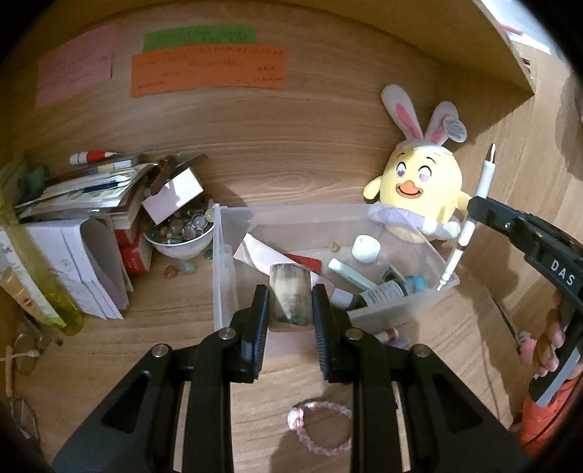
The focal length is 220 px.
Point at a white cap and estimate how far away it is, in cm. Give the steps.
Pixel: (366, 247)
Edge pixels: (360, 262), (371, 236)
Span in the image = √((371 - 360)² + (262 - 236)²) = 28 px
Actual span ≈ 4.2 cm
Distance from the camera = focal length · actual span / span in the image = 220 · 4.2 / 28 = 33.0 cm
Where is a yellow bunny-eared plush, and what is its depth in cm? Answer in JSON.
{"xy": [419, 192], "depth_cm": 30.3}
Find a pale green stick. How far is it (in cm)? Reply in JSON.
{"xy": [352, 274], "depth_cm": 27.9}
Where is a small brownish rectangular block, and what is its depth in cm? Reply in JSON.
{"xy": [290, 297], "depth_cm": 12.2}
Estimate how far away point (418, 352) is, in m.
0.06
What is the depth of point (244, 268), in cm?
28.3
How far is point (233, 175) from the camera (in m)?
0.32
